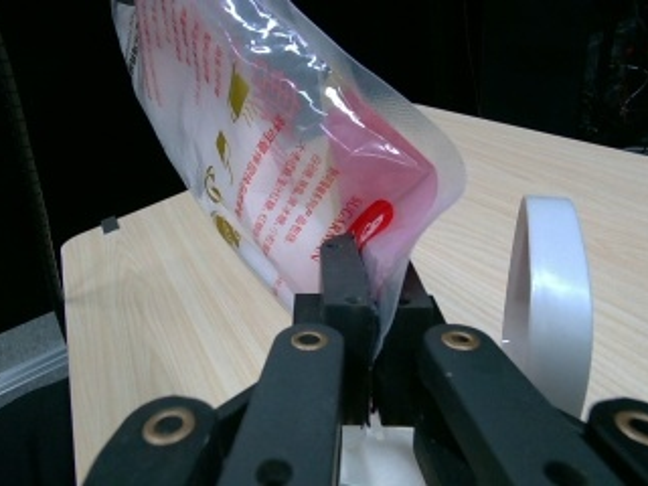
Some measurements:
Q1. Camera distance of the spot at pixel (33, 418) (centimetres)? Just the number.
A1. 43.2

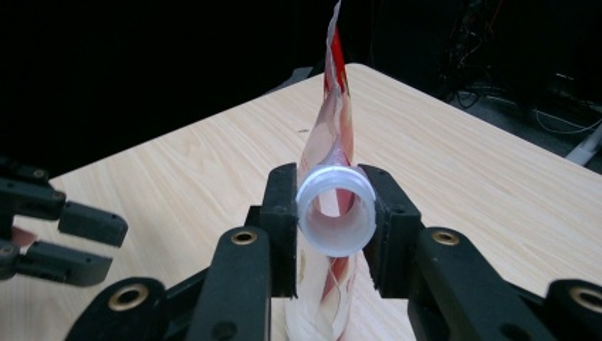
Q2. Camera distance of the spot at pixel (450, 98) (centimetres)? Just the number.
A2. 161.2

